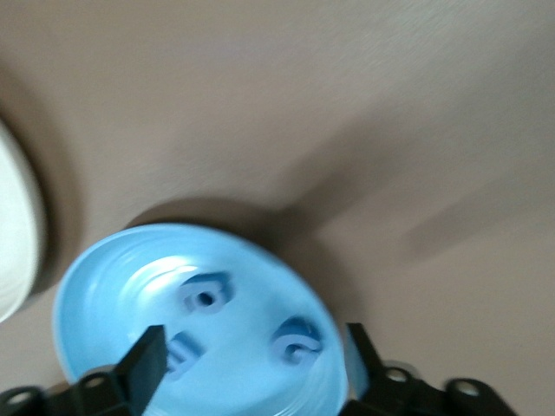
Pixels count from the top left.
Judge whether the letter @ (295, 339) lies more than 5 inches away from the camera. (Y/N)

Y

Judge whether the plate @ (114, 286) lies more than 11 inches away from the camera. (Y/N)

N

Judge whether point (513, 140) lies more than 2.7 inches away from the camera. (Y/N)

Y

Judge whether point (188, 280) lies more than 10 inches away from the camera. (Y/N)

N

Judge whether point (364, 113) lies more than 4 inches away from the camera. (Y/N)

Y

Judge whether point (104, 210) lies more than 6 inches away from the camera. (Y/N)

Y

